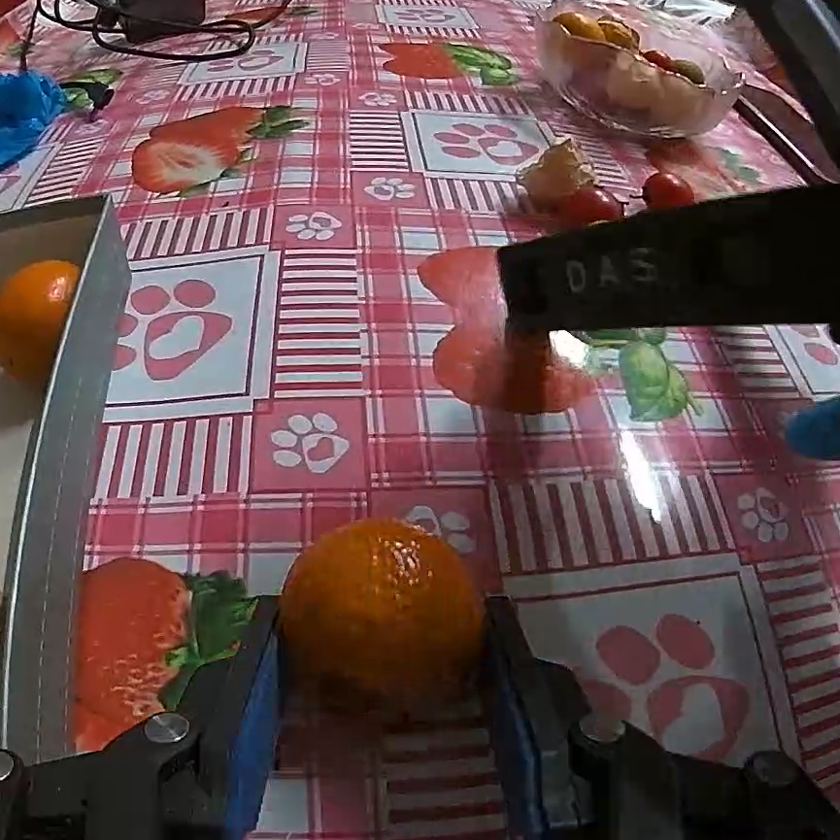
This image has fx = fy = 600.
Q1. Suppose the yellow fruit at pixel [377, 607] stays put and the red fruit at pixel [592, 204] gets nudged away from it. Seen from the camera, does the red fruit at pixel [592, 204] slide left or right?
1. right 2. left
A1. 1

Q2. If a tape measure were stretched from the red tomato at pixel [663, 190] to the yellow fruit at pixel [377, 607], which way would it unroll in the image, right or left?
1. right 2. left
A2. 2

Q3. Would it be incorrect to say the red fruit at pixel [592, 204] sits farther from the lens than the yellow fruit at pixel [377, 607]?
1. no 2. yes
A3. 1

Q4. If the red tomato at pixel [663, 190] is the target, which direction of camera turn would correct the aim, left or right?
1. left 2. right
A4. 2

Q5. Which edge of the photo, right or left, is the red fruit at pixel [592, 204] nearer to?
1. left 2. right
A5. 2

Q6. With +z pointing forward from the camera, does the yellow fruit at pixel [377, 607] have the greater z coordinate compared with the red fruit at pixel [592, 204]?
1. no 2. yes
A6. 1

